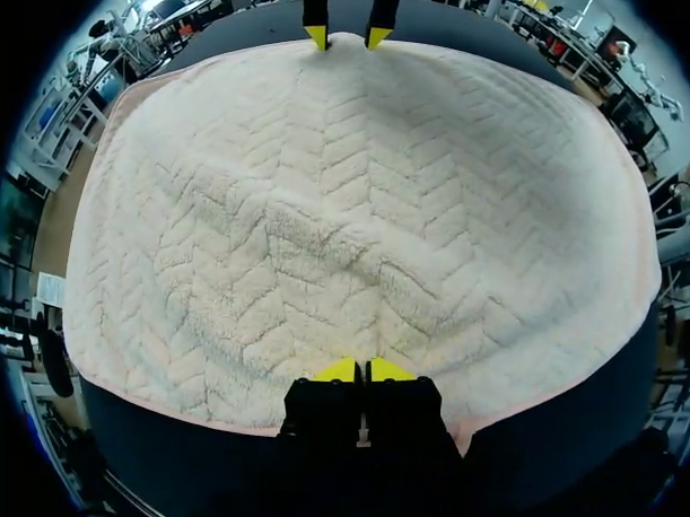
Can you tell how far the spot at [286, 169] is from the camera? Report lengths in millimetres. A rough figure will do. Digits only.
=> 121
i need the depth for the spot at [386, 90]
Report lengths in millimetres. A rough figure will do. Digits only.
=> 136
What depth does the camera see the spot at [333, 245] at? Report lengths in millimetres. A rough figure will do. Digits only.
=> 110
